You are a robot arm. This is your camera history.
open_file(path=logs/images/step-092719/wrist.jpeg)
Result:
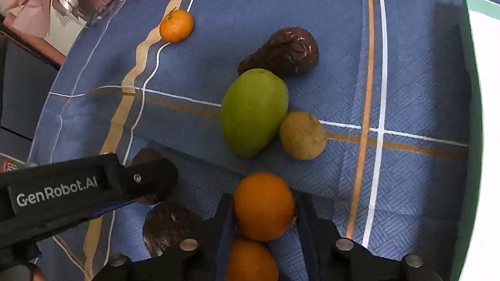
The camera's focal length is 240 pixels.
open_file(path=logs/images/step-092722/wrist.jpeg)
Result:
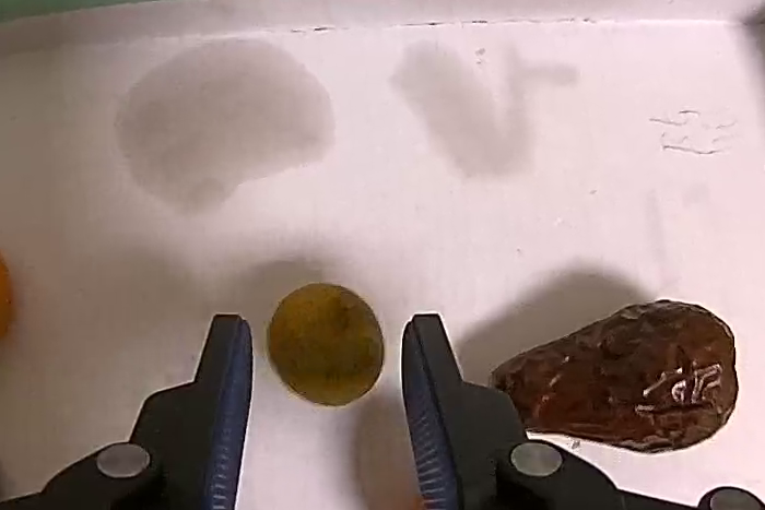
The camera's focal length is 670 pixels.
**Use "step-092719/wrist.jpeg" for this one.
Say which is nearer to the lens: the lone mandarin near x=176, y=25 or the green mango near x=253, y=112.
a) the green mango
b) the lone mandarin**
a

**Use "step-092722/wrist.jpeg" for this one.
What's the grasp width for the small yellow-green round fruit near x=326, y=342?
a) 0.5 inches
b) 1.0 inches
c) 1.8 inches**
b

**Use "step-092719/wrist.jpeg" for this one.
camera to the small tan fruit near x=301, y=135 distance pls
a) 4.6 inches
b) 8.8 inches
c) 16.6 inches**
a

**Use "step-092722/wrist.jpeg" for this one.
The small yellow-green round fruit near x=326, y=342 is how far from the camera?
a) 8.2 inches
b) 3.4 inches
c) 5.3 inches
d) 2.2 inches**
c

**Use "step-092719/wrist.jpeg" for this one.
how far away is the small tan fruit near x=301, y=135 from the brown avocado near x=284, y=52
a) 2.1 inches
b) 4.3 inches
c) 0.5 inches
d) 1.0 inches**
a

